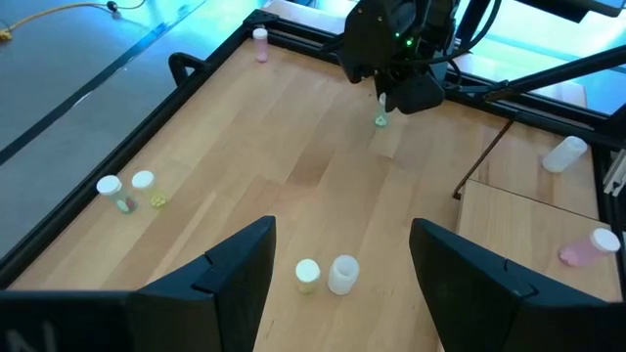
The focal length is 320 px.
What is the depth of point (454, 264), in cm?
7.8
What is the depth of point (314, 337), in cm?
37.8
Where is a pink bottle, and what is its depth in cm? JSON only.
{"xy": [259, 34], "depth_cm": 60.9}
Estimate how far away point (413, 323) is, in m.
0.39
